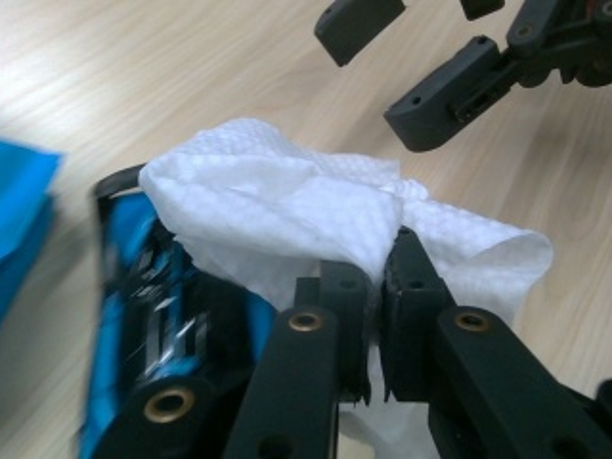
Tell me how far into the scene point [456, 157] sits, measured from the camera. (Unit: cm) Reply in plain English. Point [456, 157] has a depth from the camera of 22.6 centimetres.
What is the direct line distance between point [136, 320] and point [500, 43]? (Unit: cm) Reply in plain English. Taking depth into account, point [136, 320] and point [500, 43] are 29.1 centimetres apart.
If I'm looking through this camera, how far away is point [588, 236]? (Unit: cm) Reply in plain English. Point [588, 236] has a depth from the camera of 19.9 centimetres.
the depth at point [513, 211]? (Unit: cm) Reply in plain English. From where the picture was taken, point [513, 211] is about 20.6 centimetres away.
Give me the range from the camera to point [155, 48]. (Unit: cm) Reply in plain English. The depth of point [155, 48] is 27.3 centimetres.
